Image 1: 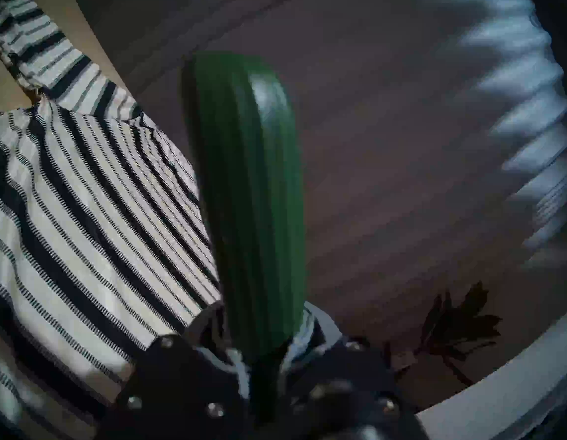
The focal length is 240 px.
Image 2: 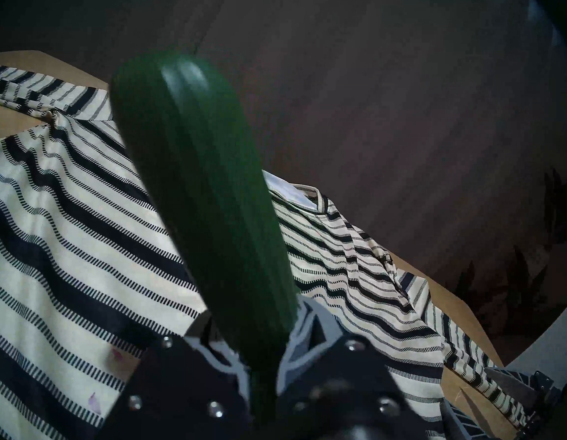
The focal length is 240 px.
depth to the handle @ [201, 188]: 6.0 centimeters
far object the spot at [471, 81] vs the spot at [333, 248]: the spot at [471, 81]
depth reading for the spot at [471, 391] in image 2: 25.0 centimeters
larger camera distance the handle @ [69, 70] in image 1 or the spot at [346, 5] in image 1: the spot at [346, 5] in image 1
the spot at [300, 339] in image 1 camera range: 8.5 centimeters
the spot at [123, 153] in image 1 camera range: 27.8 centimeters
